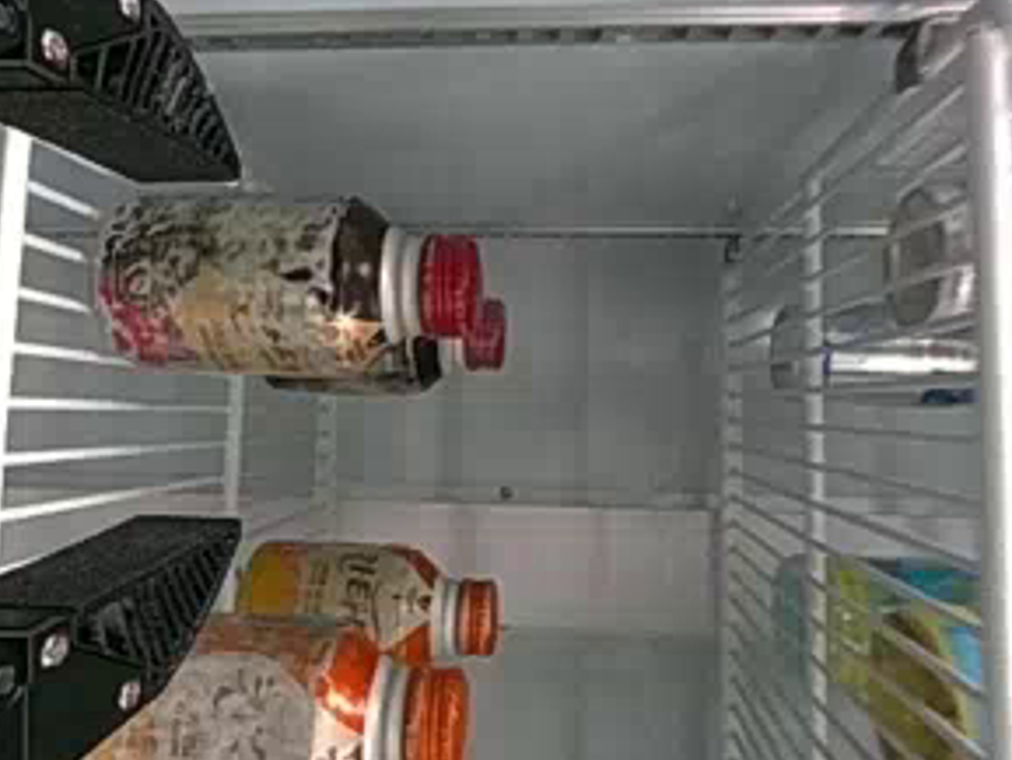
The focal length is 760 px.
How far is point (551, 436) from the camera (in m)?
0.546
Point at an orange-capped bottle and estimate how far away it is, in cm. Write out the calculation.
Location: (372, 586)
Endpoints: (254, 558), (499, 632)
Apparent span = √((499 − 254)² + (632 − 558)²) = 256 px
Actual span ≈ 13.0 cm
Distance from the camera = focal length × actual span / apparent span = 760 × 13.0 / 256 = 38.6 cm
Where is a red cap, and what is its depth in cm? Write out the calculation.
Location: (449, 278)
Endpoints: (451, 236), (451, 334)
Apparent span = 334 − 236 = 98 px
Actual span ≈ 3.5 cm
Distance from the camera = focal length × actual span / apparent span = 760 × 3.5 / 98 = 27.1 cm
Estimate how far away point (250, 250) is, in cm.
25.5
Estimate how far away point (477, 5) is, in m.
0.243
